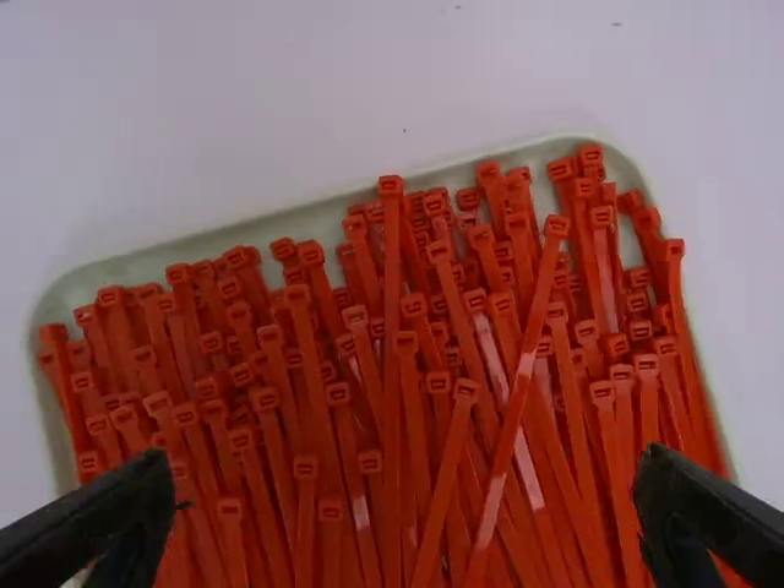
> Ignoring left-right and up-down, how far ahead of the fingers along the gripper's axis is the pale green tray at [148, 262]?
115 mm
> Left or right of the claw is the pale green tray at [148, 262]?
left
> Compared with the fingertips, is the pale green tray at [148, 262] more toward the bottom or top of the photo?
top
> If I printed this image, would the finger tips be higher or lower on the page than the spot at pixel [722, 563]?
higher
